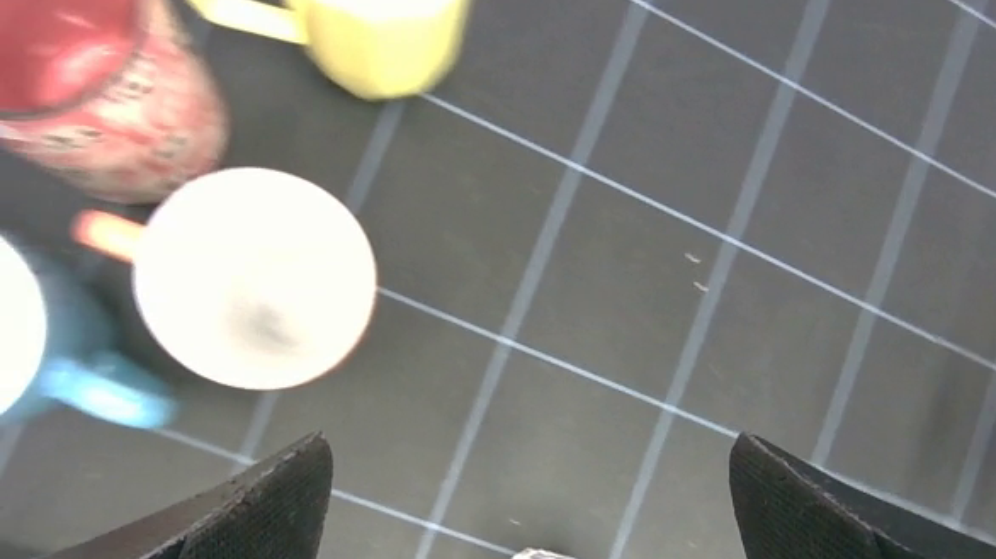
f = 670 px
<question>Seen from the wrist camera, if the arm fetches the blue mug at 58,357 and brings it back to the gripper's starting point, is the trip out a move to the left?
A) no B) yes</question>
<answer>B)</answer>
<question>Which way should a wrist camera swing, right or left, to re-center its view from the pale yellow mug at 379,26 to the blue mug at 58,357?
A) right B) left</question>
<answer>B)</answer>
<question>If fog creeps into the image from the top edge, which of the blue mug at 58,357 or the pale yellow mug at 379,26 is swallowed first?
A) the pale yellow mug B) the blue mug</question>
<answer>A)</answer>
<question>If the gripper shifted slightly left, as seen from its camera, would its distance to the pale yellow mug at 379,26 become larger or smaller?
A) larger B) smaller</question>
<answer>B)</answer>
